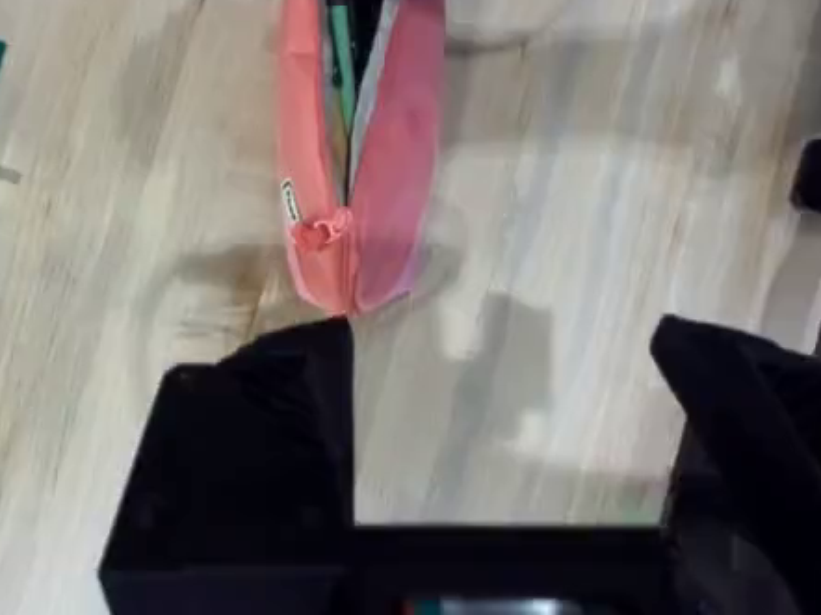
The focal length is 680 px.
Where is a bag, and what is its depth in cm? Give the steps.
Location: (364, 0)
Endpoints: (279, 130), (439, 130)
Apparent span = 439 - 279 = 160 px
Actual span ≈ 9.2 cm
Depth = focal length × actual span / apparent span = 680 × 9.2 / 160 = 39.1 cm
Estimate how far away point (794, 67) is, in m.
0.451
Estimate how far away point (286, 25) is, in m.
0.365
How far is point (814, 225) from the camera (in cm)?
44.7
